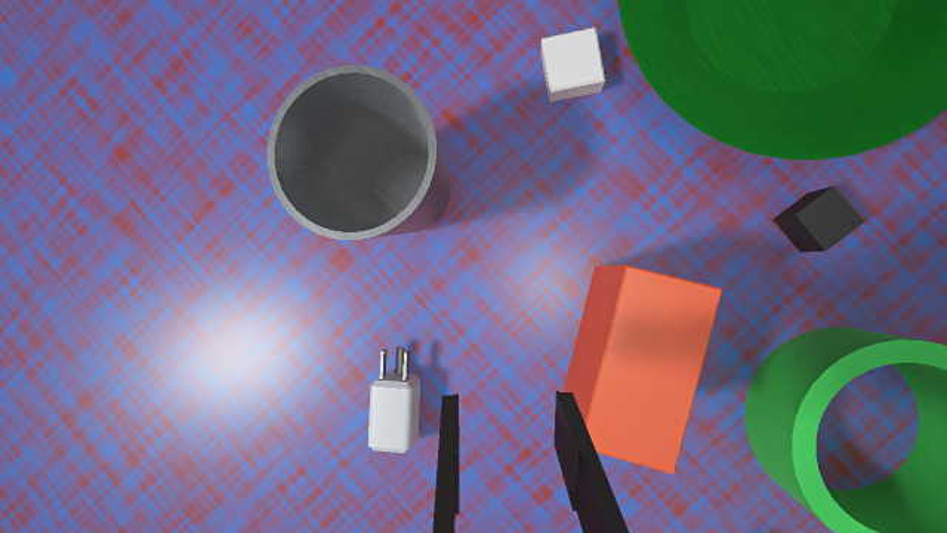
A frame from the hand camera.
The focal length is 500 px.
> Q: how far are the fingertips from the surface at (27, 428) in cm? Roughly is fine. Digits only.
35
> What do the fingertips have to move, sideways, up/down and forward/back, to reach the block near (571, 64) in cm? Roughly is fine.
right 5, then up 10, then forward 17
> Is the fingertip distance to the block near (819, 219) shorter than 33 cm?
Yep.
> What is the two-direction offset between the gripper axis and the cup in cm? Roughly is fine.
left 6, then up 5
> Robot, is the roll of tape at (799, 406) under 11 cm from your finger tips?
Nope.
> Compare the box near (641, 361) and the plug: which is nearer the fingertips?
box
